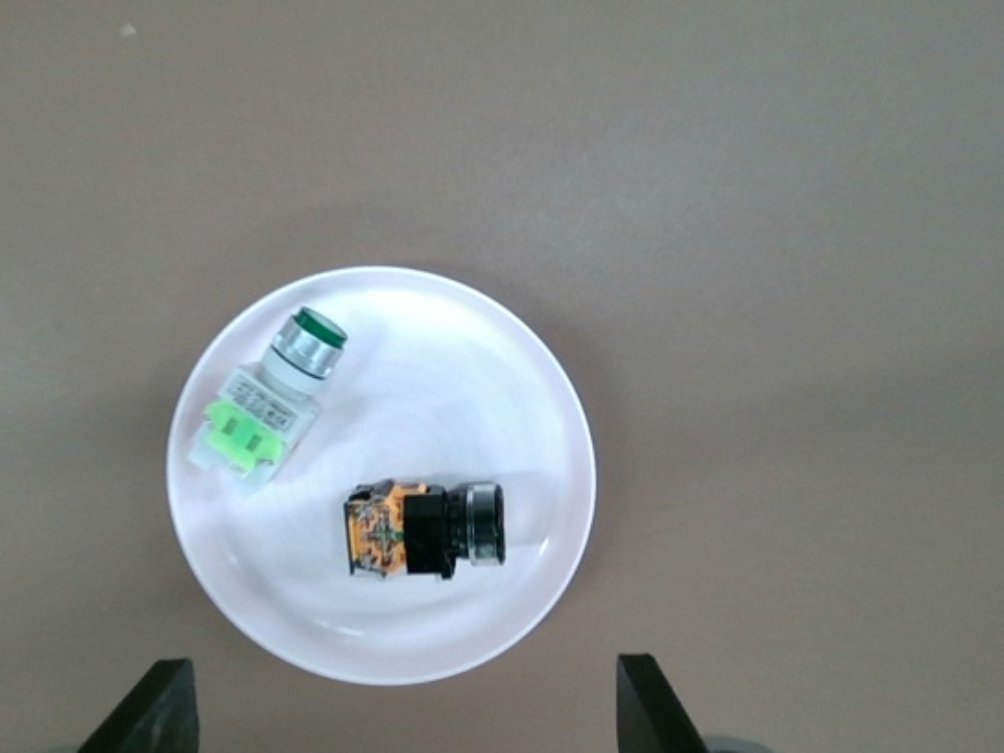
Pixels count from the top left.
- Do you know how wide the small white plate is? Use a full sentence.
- The width of the small white plate is 0.185 m.
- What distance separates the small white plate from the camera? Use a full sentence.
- Seen from the camera, the small white plate lies at a depth of 0.317 m.
